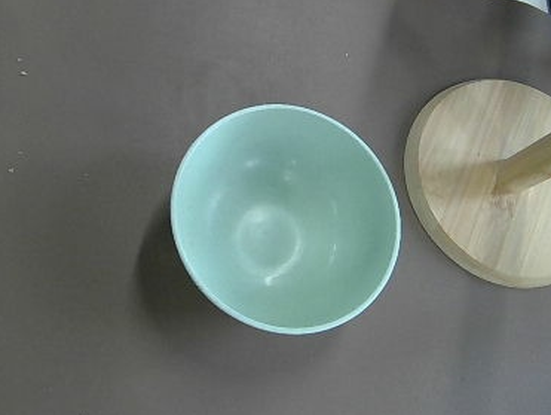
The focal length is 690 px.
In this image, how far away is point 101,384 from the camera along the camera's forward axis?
397mm

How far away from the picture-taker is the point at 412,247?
47.1 centimetres

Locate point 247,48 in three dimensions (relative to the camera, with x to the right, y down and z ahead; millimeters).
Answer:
(-20, -113, 481)

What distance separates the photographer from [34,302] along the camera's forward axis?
0.399 metres

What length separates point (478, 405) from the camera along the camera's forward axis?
1.485 feet

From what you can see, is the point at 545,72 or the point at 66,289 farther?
the point at 545,72

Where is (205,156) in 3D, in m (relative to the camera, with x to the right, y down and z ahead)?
(-0.041, -0.030, 0.401)

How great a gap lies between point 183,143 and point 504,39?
0.266 m

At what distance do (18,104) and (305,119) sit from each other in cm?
18.5

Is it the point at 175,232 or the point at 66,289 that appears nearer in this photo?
the point at 175,232

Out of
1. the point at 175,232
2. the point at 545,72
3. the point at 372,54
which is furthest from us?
the point at 545,72

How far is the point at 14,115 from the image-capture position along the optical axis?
1.397 ft

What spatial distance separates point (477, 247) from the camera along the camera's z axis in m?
0.470

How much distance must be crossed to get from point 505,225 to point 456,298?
2.37 inches

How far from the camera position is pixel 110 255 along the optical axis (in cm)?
41.8

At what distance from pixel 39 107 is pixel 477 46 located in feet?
1.070

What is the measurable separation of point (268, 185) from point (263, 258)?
0.046 metres

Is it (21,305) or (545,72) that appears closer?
(21,305)

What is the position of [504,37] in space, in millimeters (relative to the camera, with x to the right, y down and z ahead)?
(175, -130, 538)

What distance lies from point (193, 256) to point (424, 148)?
0.187m

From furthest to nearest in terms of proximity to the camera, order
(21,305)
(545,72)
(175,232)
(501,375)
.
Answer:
(545,72) > (501,375) > (21,305) > (175,232)

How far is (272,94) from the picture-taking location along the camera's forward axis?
0.476 meters

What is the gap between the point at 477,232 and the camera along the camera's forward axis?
18.61 inches
